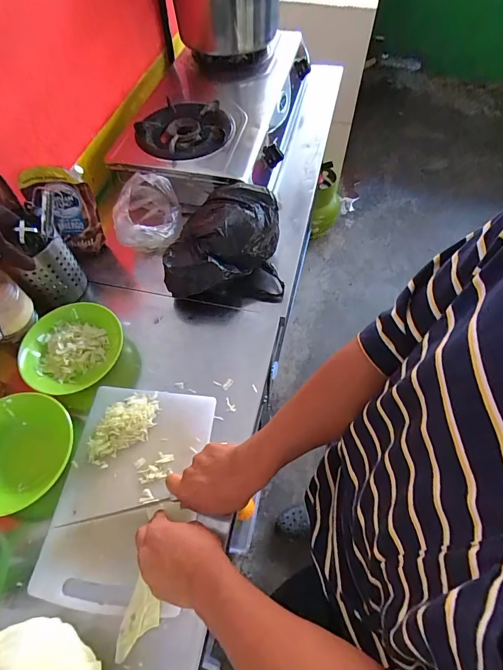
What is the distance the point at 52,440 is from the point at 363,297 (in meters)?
1.376

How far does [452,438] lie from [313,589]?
24.12 inches

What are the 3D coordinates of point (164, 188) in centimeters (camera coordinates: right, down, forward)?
(-18.1, -30.6, 75.6)

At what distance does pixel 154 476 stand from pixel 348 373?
34.0 cm

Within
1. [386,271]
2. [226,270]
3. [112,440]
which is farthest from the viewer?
[386,271]

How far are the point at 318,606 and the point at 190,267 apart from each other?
26.16 inches

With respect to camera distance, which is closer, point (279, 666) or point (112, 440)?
point (279, 666)

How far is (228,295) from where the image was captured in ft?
2.362

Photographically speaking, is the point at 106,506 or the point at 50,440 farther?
the point at 50,440

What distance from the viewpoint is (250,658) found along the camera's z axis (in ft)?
0.982

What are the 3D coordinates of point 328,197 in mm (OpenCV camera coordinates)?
(353, -635, 1667)

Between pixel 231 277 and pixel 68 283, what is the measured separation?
309 millimetres

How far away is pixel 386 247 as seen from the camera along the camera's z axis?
5.915 feet

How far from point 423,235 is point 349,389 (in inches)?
68.99

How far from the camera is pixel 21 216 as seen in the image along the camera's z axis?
57.6 cm

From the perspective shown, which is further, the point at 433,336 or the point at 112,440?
the point at 112,440

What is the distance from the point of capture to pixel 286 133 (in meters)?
0.962

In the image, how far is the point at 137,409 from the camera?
22.90 inches

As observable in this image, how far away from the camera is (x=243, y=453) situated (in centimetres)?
44.3

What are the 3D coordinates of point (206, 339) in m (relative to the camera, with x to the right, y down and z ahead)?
(-0.085, 0.009, 0.686)

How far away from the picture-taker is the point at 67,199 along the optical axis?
68.8 centimetres

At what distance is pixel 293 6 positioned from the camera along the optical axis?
1.164 meters

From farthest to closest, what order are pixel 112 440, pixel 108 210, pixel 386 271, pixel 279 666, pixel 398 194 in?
pixel 398 194, pixel 386 271, pixel 108 210, pixel 112 440, pixel 279 666
